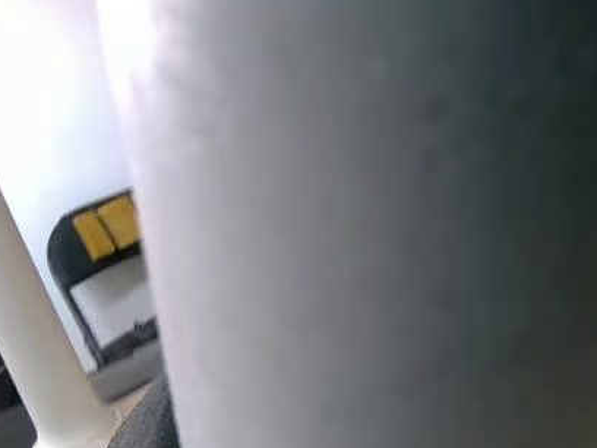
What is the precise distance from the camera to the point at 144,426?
68mm

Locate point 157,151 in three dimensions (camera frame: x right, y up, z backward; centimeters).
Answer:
(-1.3, 0.7, -5.6)

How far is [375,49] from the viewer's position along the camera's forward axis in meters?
0.042

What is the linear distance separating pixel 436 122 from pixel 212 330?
0.029 meters

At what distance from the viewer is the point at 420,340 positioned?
0.049 metres

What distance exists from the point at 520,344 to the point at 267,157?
0.026m

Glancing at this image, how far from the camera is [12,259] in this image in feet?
1.142

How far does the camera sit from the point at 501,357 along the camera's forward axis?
0.048 meters

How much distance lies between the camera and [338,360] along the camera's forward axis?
5.1 centimetres

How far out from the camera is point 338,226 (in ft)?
0.154

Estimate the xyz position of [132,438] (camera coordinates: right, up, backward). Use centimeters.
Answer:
(-1.9, -2.5, -6.8)

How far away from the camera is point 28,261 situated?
35.7 centimetres

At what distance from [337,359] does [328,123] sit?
0.067ft

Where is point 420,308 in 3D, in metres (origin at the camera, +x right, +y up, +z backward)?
(0.010, -0.007, -0.048)

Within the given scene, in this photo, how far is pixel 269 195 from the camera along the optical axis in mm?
48

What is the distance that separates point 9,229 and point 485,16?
1.177 ft

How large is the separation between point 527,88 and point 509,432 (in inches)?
1.17
